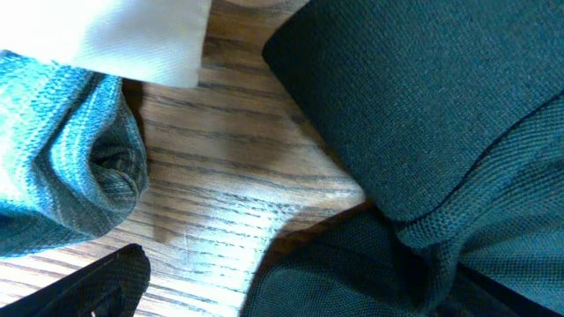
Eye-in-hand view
Q1. Is the pixel column number of the dark fabric at [424, 80] lower than that of the image's centre column?
(A) no
(B) yes
A1. A

Q2. Should a rope on the dark fabric at [424, 80] be pulled rightwards to centre it in the frame?
(A) yes
(B) no
A2. B

